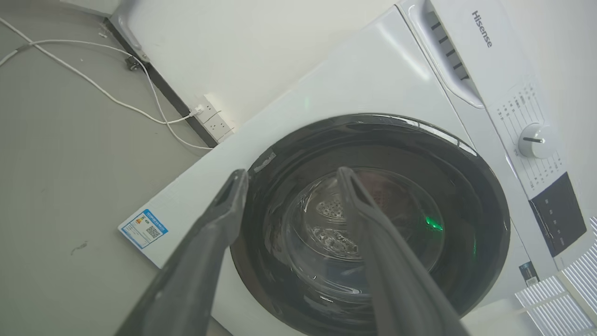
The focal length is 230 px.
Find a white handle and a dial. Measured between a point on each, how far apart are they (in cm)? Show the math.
White handle: at (415, 12), depth ≈ 31.6 cm
Dial: at (537, 143), depth ≈ 35.4 cm
Offset across the image ≈ 28.8 cm
Depth offset = 35.4 − 31.6 = 3.8 cm
Straight-line distance = √(offset across the image² + depth offset²) = √(28.8² + 3.8²) = 29.0 cm
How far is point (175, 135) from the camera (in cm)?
96.4
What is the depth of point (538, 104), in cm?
35.7
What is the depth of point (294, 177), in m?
0.406
